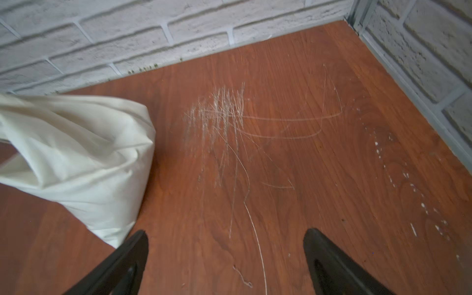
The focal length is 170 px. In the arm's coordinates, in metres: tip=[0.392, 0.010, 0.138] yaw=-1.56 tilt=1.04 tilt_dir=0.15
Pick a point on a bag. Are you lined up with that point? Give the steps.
Bag: pixel (76, 158)
Where the gripper would land if it went straight down: (251, 248)
Gap right in the image ~ -0.177 m
Gap up in the image ~ 0.076 m
Image right, in the arm's axes = (cos(yaw), sin(yaw)) = (cos(-1.56), sin(-1.56)) = (0.011, -1.000)
Image up, in the arm's axes = (-sin(yaw), cos(yaw)) = (1.000, 0.011)
Move = gap right * image right + gap up * image up = -0.177 * (0.011, -1.000) + 0.076 * (1.000, 0.011) = (0.074, 0.178) m
New position = tip + move = (0.392, 0.010) + (0.074, 0.178) = (0.466, 0.188) m
Length of the move = sqrt(0.074**2 + 0.178**2) = 0.193 m
Lined up (within 0.02 m)? 0.193 >= 0.02, so no
